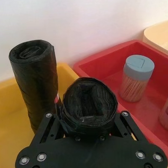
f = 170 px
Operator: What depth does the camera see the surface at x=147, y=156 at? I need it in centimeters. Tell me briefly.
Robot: The surface at x=147, y=156 sits 11.0 cm from the camera.
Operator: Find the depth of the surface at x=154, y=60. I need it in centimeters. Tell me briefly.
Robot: From the lens, the surface at x=154, y=60 is about 36.6 cm away.
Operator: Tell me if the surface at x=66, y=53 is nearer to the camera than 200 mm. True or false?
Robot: False
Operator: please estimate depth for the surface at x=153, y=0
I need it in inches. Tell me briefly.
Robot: The camera is separated from the surface at x=153, y=0 by 15.7 in.
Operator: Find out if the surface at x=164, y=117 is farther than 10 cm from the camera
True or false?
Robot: True
